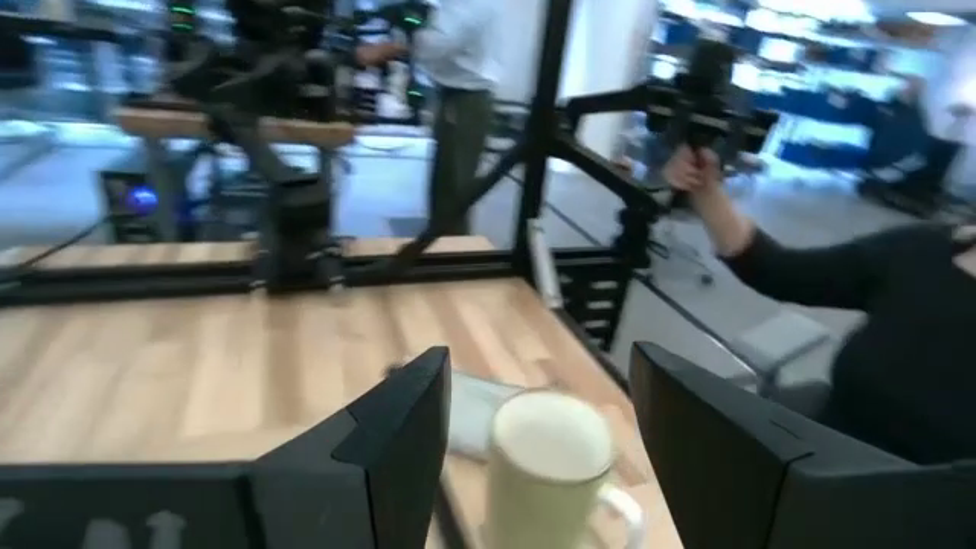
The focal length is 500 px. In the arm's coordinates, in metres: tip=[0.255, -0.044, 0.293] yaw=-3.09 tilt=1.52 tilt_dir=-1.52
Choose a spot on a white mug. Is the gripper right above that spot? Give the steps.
White mug: pixel (551, 455)
Spot straight below the gripper: below the picture
Offset right in the picture ≈ 0.049 m
Offset up in the picture ≈ 0.180 m
Picture right, in the arm's axes = (cos(yaw), sin(yaw)) = (cos(-3.09), sin(-3.09)) = (-0.999, -0.052)
Picture up, in the arm's axes = (-sin(yaw), cos(yaw)) = (0.052, -0.999)
Move = offset right × picture right + offset up × picture up = 0.049 × (-0.999, -0.052) + 0.180 × (0.052, -0.999) = (-0.040, -0.182) m
New position = tip + move = (0.255, -0.044) + (-0.040, -0.182) = (0.215, -0.226) m
Distance to move = √((-0.040)² + (-0.182)²) = 0.186 m
Lined up (within 0.02 m)? 0.186 ≥ 0.02, so no
